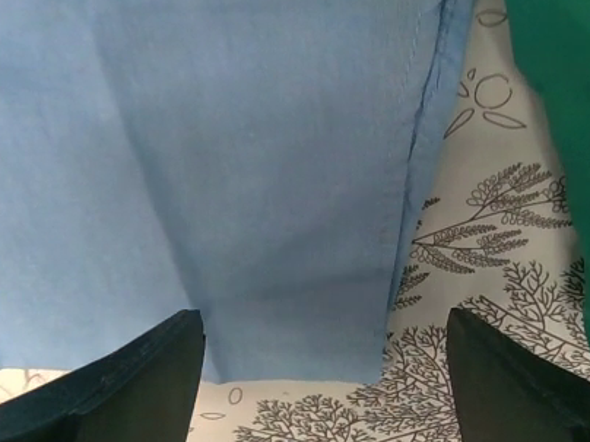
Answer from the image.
As the crow flies, the surface at <297, 257> to the surface at <50, 403> is 3.1 inches.
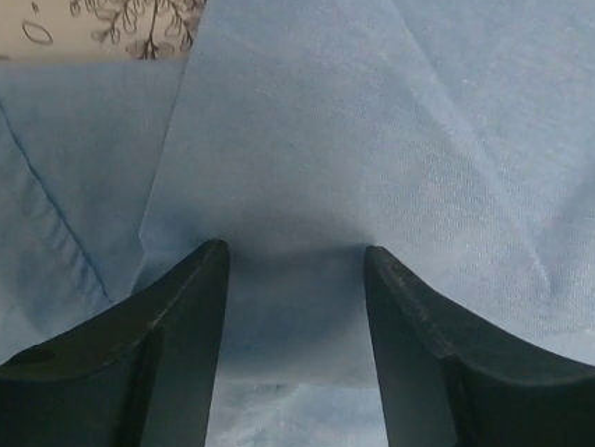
As the crow flies, the surface at <208, 333> to the surface at <523, 320> is 3.8 inches.
